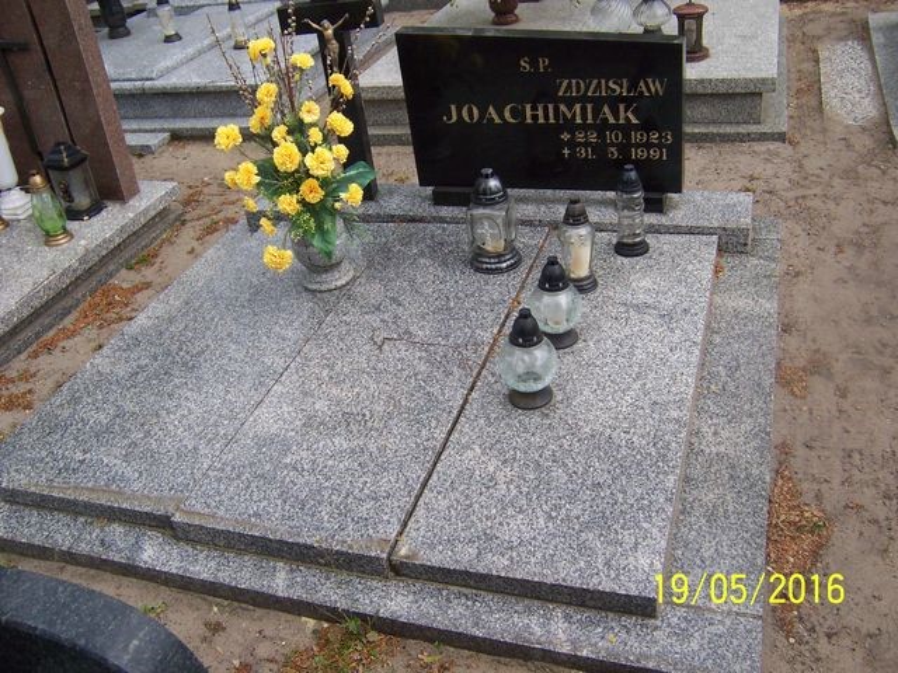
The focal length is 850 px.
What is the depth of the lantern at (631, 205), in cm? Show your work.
Opposite edges: (632, 164), (631, 257)
Real size: about 28.2 cm
Apparent size = sqrt((632 - 631)^2 + (257 - 164)^2) = 93 px
Depth = focal length * real size / apparent size = 850 * 28.2 / 93 = 257.7 cm
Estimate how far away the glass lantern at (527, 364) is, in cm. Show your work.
Opposite edges: (527, 307), (527, 410)
Real size: about 24.6 cm
Apparent size = 410 - 307 = 103 px
Depth = focal length * real size / apparent size = 850 * 24.6 / 103 = 203.0 cm
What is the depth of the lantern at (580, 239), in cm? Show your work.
Opposite edges: (575, 197), (580, 293)
Real size: about 27.5 cm
Apparent size = sqrt((580 - 575)^2 + (293 - 197)^2) = 96 px
Depth = focal length * real size / apparent size = 850 * 27.5 / 96 = 243.5 cm
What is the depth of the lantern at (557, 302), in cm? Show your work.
Opposite edges: (541, 269), (576, 342)
Real size: about 21.2 cm
Apparent size = sqrt((576 - 541)^2 + (342 - 269)^2) = 81 px
Depth = focal length * real size / apparent size = 850 * 21.2 / 81 = 222.5 cm
